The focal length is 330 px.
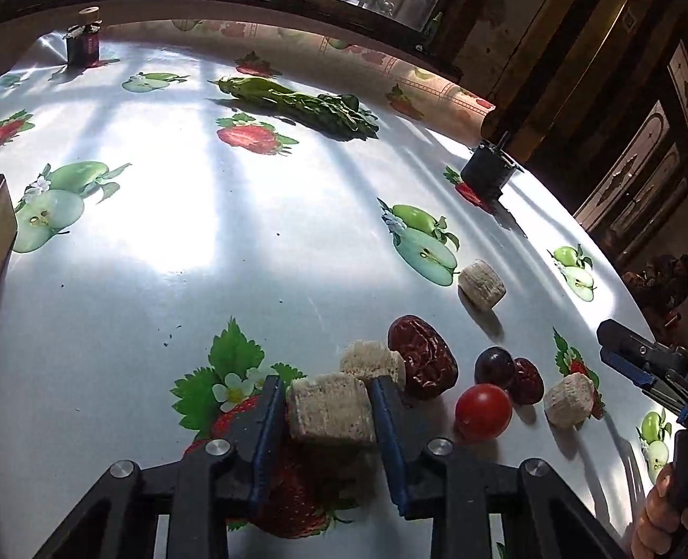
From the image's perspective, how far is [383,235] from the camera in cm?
22.8

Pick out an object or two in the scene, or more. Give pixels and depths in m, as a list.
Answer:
- dark cherry [494, 366]: 0.165 m
- pale cut chunk [331, 409]: 0.104 m
- wrinkled red date [422, 350]: 0.145 m
- cherry tomato [483, 412]: 0.133 m
- smaller date [528, 380]: 0.170 m

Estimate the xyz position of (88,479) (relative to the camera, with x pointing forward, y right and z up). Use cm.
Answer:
(7.2, -9.0, -6.9)

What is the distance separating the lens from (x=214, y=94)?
30.5 cm

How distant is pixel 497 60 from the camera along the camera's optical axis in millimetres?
1072

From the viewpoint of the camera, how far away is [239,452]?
7.1 centimetres

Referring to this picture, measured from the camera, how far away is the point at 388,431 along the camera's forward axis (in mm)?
84

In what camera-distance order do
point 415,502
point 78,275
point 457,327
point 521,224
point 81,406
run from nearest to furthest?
point 415,502 → point 81,406 → point 78,275 → point 457,327 → point 521,224

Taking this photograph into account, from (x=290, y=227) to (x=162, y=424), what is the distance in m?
0.134

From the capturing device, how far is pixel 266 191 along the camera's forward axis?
213 mm

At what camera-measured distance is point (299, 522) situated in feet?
0.312

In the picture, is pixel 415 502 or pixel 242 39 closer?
pixel 415 502

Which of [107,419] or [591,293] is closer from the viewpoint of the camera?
[107,419]

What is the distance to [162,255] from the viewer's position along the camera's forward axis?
0.147 metres

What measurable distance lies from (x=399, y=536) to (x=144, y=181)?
24.0 centimetres

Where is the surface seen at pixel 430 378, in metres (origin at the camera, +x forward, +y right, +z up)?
(0.138, 0.039, -0.044)

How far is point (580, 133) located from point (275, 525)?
156.3 centimetres

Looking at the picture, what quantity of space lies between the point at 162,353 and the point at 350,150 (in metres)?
0.263
